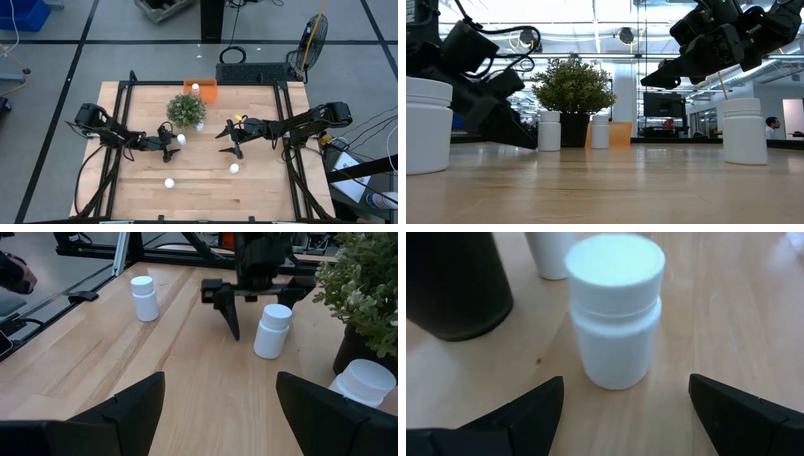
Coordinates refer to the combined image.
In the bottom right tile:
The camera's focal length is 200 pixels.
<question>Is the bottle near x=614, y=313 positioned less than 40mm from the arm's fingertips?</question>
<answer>No.</answer>
